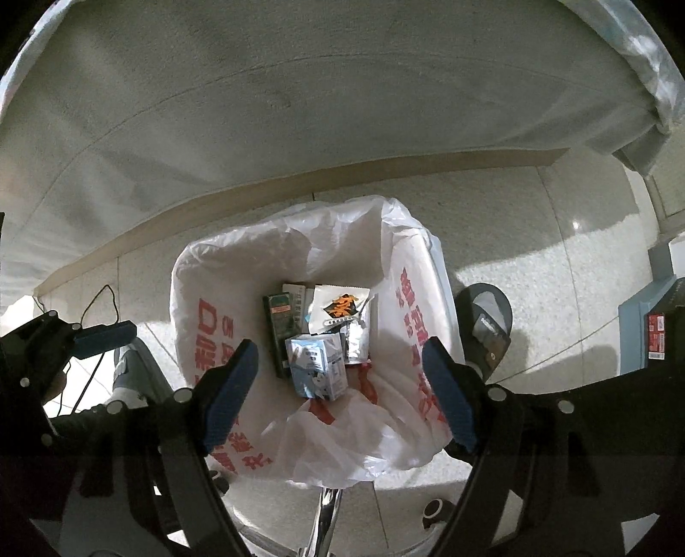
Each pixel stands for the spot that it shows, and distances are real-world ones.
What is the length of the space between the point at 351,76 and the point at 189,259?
0.648 feet

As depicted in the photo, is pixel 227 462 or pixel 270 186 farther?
pixel 270 186

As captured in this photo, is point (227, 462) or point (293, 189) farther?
point (293, 189)

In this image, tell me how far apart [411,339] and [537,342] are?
327mm

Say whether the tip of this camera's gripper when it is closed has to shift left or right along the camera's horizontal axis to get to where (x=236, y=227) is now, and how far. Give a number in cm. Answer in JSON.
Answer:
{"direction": "left", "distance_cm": 9.1}

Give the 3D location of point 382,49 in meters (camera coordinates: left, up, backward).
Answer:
(-0.024, 0.132, -0.111)

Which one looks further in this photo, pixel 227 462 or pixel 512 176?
pixel 512 176

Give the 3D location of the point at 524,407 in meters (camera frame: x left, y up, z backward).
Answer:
(-0.058, -0.042, -0.061)

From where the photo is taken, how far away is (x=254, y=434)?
232 mm

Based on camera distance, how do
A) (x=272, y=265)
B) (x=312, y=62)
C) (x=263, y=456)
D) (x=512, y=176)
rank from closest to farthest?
(x=312, y=62) → (x=263, y=456) → (x=272, y=265) → (x=512, y=176)

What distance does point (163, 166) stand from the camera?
0.557 ft

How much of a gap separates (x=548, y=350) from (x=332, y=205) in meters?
0.49

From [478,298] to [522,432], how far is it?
14.17 inches

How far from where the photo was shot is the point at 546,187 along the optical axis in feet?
1.42

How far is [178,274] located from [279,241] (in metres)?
0.10

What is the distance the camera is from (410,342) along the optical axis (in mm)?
275

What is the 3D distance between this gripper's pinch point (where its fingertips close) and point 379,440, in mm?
128

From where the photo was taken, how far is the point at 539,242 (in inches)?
16.40

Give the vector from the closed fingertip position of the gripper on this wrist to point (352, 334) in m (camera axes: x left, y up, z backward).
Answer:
(-0.012, -0.045, -0.226)

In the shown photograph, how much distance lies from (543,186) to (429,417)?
21.42 inches

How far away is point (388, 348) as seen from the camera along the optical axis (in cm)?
33.5

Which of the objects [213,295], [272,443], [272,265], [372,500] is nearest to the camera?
[272,443]

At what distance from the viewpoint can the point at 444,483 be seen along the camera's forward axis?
1.213 feet

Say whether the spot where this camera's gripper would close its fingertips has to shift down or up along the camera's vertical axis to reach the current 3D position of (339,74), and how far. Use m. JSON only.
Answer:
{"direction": "up", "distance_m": 0.162}

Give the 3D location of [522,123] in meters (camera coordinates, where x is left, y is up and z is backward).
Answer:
(-0.188, 0.159, -0.193)

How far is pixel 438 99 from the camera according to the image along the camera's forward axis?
163 millimetres

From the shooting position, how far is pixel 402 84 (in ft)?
0.47
